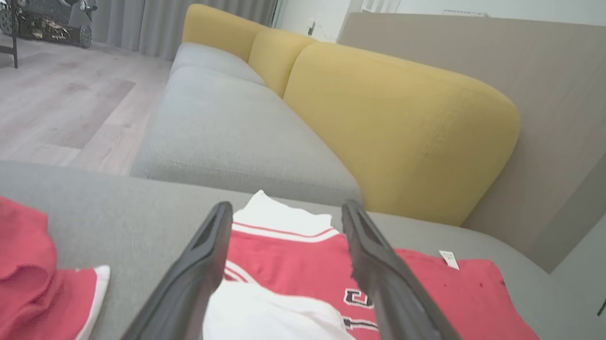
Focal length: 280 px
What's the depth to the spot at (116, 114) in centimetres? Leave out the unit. 143
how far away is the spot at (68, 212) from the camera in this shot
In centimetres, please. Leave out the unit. 28
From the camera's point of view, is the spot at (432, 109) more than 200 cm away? nope
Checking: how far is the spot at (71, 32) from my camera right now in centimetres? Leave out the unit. 237
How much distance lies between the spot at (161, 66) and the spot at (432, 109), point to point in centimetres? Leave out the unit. 286
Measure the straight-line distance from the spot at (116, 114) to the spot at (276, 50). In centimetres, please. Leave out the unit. 104
